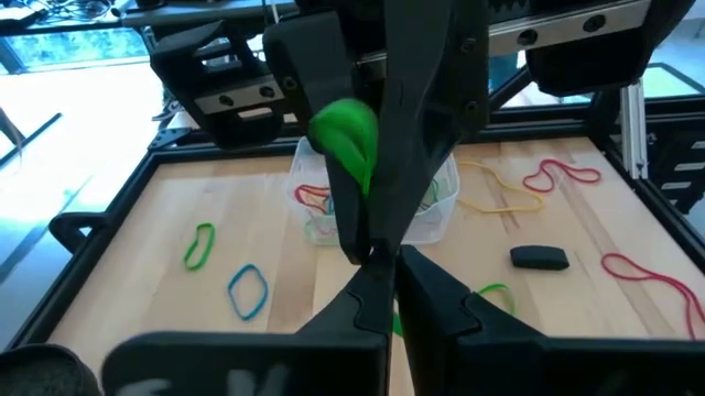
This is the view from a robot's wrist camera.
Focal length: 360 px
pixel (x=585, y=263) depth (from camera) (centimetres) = 40.0
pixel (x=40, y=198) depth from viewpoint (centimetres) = 200.7
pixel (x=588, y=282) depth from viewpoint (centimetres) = 38.2
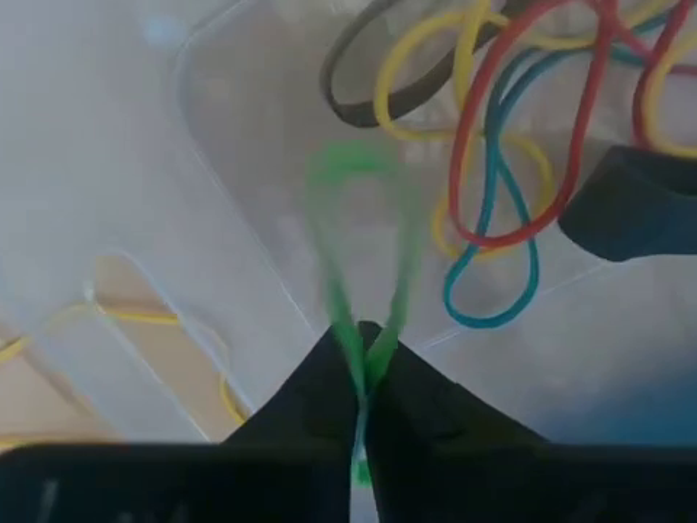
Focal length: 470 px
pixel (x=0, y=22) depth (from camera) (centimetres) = 11.8
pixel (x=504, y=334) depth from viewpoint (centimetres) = 16.3
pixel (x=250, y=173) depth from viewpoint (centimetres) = 13.7
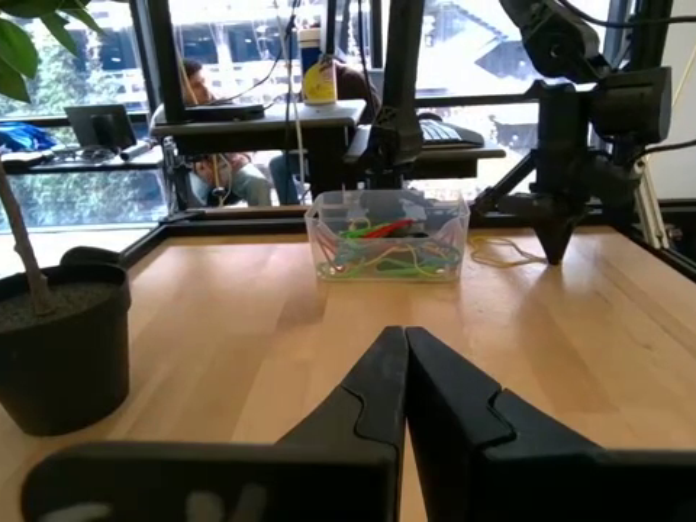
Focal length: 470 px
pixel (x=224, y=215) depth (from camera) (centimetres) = 84.9
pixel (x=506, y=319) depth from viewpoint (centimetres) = 47.5
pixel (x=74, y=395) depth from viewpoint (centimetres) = 33.6
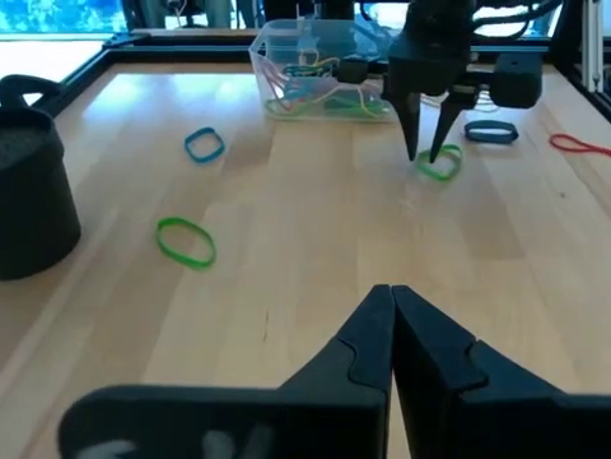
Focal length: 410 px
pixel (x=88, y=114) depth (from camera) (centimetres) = 56.1
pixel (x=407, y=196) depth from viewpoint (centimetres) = 39.6
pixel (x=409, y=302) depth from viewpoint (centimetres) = 9.2
